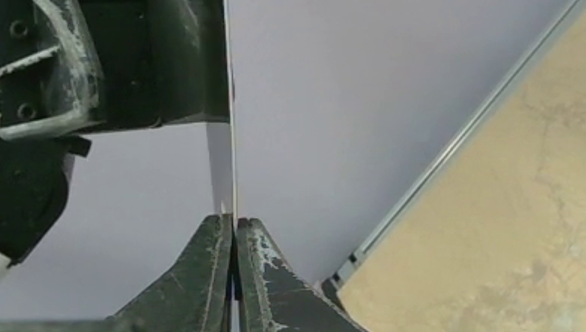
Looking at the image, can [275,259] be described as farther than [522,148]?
No

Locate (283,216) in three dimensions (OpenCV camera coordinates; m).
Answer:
(-0.013, 0.057, 0.765)

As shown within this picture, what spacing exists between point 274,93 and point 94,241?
0.256 m

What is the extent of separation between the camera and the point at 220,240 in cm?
12.2

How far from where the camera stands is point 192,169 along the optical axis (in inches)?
27.85

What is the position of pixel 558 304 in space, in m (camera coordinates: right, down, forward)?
(0.204, 0.106, 0.523)

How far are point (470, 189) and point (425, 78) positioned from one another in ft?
0.493

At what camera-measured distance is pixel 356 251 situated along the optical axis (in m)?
0.783

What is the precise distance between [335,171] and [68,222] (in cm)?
30.5

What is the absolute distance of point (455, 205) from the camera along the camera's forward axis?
67.1 centimetres

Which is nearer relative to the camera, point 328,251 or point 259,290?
point 259,290

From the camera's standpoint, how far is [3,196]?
32.6 cm

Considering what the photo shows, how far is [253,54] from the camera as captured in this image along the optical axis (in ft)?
2.238

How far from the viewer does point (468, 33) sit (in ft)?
2.441

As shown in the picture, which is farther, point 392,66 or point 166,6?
point 392,66

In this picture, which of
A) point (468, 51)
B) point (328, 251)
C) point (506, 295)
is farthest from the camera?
point (328, 251)

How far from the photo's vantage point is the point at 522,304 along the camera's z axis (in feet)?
1.800

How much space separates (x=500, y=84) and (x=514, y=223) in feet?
0.708

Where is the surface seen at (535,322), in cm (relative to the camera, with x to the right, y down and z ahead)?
(18.9, 12.1, 53.0)

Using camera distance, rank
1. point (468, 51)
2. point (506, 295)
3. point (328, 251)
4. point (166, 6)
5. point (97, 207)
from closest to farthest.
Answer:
point (166, 6) < point (506, 295) < point (97, 207) < point (468, 51) < point (328, 251)

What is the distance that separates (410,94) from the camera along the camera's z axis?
75.3 cm

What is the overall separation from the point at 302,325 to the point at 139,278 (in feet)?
2.257

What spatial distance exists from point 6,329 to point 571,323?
0.534 metres
